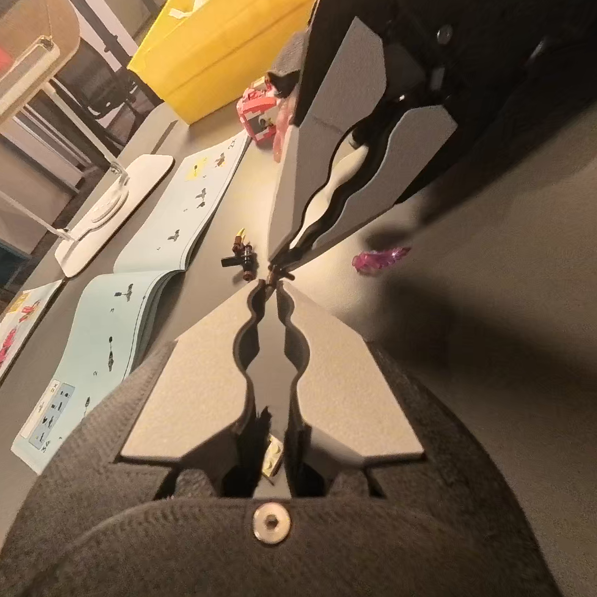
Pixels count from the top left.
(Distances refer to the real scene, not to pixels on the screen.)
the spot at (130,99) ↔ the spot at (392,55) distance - 347cm.
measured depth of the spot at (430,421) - 7cm.
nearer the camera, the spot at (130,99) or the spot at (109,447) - The spot at (109,447).
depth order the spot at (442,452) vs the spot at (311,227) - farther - The spot at (311,227).
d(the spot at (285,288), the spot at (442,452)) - 8cm.
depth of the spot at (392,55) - 14cm.
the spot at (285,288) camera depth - 13cm.
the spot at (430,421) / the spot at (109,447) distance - 7cm.
